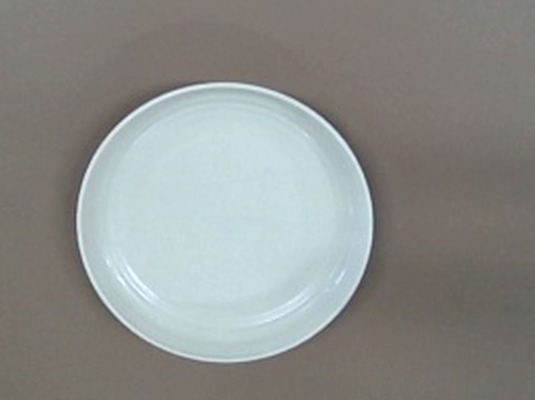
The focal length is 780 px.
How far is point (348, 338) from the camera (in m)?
0.568
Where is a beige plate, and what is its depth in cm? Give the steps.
Pixel: (224, 222)
Endpoints: (77, 223), (373, 223)
Size in pixels = 373 - 77 = 296 px
Physical size ≈ 19.9 cm
Depth = focal length · physical size / size in pixels = 780 · 19.9 / 296 = 52.4 cm
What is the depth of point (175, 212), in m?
0.540
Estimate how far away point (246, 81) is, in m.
0.523
